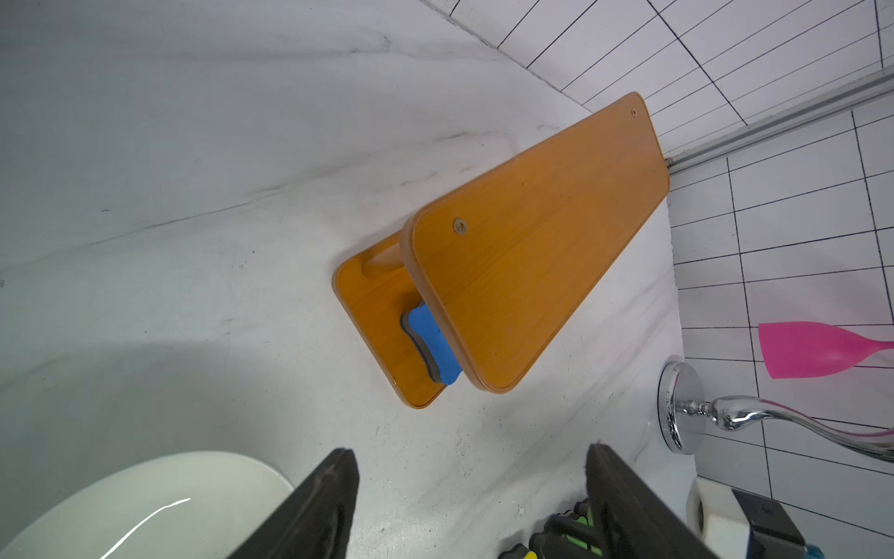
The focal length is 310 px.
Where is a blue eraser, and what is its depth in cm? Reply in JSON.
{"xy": [420, 327], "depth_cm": 26.0}
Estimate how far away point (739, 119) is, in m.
0.59
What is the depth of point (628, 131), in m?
0.27
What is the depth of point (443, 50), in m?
0.35
